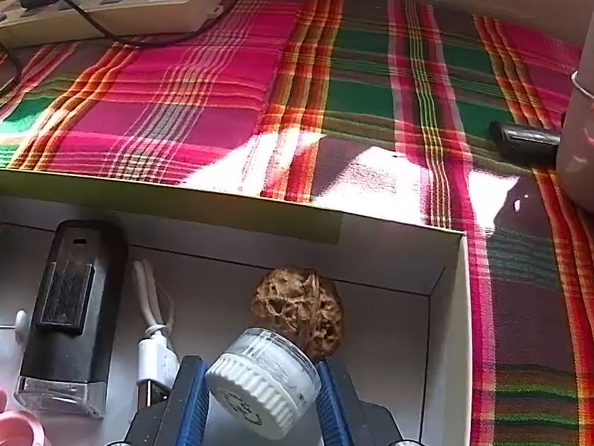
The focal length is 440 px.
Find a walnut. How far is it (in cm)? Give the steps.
Pixel: (298, 304)
Endpoints: (259, 283), (342, 332)
Apparent size = sqrt((342 - 259)^2 + (332 - 283)^2) = 96 px
Physical size ≈ 2.8 cm
Distance = focal length * physical size / apparent size = 440 * 2.8 / 96 = 12.8 cm
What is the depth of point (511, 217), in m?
0.170
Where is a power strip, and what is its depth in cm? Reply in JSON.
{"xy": [175, 2], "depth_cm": 26.4}
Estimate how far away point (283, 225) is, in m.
0.134
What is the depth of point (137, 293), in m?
0.138
